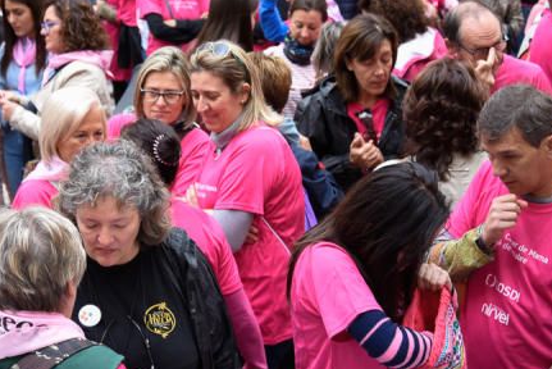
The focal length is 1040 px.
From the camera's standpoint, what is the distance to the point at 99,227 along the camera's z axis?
2.76 meters

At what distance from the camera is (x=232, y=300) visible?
3194mm

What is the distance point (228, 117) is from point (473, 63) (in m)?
1.46

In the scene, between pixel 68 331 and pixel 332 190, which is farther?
pixel 332 190

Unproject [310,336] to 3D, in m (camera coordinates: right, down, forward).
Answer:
(0.09, 0.42, 2.92)

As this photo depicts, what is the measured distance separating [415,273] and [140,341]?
2.52 feet

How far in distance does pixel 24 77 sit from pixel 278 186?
260 cm

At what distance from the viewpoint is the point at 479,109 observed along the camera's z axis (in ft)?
12.3

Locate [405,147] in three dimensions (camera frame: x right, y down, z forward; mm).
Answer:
(496, -142, 4030)

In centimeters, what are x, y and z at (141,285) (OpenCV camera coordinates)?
(-37, 28, 285)

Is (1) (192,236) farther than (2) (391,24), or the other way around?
(2) (391,24)

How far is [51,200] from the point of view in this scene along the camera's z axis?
309 centimetres

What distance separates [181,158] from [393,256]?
4.05ft

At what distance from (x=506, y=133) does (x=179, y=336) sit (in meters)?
1.09

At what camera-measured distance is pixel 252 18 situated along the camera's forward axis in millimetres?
5725

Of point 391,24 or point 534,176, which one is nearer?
point 534,176

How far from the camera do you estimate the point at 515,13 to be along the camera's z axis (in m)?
7.00

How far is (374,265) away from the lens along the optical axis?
110 inches

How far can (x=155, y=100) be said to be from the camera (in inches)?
155

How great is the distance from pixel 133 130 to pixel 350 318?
1131 millimetres

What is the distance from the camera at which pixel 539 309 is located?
3119mm

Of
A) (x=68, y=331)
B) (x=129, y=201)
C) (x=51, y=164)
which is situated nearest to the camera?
(x=68, y=331)

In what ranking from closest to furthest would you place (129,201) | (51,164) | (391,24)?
(129,201) < (51,164) < (391,24)
